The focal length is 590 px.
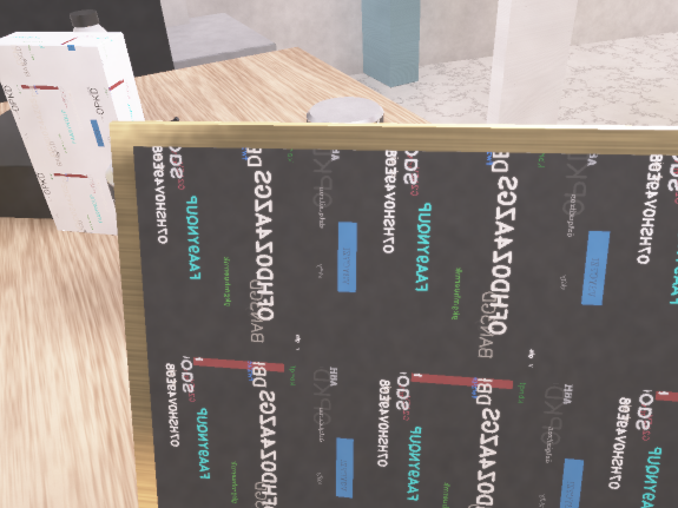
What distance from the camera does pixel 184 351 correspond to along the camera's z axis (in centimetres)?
22.9

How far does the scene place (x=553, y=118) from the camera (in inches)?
65.13

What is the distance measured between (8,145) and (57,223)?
0.10 metres

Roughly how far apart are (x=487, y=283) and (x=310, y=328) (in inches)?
2.60

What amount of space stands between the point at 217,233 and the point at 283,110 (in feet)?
1.83

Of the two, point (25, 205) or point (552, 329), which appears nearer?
point (552, 329)

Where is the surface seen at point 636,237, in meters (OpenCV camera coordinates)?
(0.098, -0.005, 0.193)

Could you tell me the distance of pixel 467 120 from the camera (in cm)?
255.0

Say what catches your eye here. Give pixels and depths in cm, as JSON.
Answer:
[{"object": "box", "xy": [70, 116], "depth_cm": 45.6}]

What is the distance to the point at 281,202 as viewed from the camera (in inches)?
8.25

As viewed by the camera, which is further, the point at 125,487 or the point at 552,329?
the point at 125,487

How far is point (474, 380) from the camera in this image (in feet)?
0.70

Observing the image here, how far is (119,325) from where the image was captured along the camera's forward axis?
1.369ft

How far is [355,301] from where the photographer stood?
0.699 ft

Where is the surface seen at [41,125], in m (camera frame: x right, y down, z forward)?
(-0.236, -0.102, 0.467)

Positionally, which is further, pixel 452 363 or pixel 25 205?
pixel 25 205

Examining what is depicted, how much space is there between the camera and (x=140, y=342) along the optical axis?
23.1 centimetres

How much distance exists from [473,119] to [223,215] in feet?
8.18
